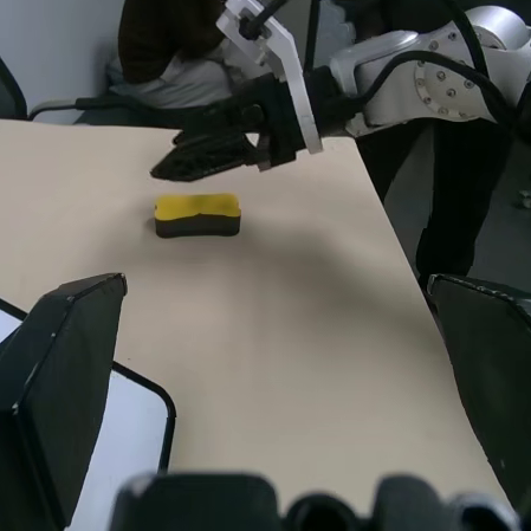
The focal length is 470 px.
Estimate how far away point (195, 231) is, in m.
0.417
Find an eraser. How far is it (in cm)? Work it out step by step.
Location: (198, 214)
Endpoints: (154, 216), (240, 214)
Size in pixels = √((240 - 154)² + (216 - 214)²) = 86 px
Physical size ≈ 7.5 cm
Depth = focal length · physical size / size in pixels = 470 · 7.5 / 86 = 41.0 cm
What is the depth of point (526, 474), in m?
0.070
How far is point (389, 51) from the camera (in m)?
0.312
